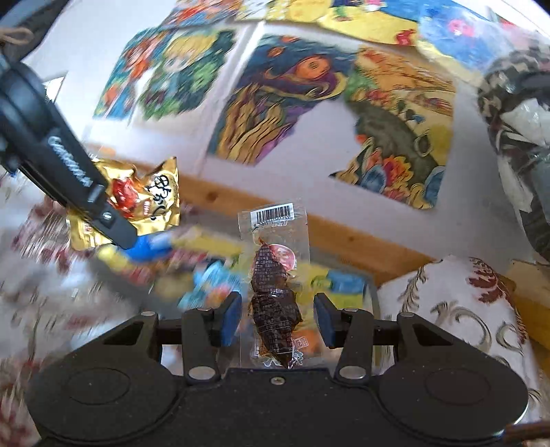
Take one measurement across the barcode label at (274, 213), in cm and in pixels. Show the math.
True size ~ 3.1 cm
Endpoints: (251, 219), (293, 210)
Size in the image = sqrt((293 - 251)**2 + (219 - 210)**2) = 43 px
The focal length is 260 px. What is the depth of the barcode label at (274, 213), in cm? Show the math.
Distance = focal length * true size / size in the image = 260 * 3.1 / 43 = 18.7 cm
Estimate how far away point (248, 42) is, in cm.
53.7
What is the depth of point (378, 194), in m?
0.501
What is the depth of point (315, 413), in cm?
4.4
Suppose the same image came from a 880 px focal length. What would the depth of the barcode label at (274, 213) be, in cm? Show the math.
Distance = focal length * true size / size in the image = 880 * 3.1 / 43 = 63.4 cm
